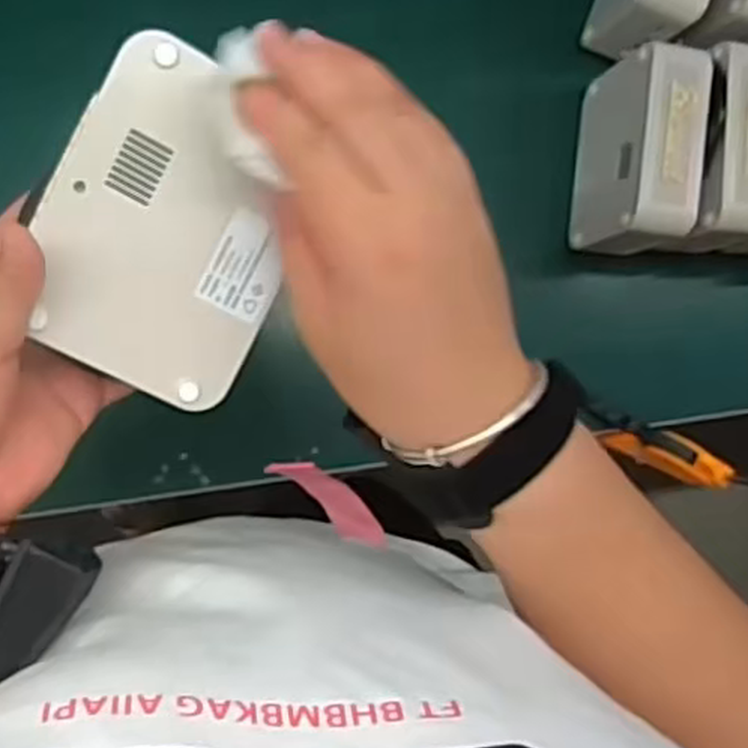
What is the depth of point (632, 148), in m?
0.601
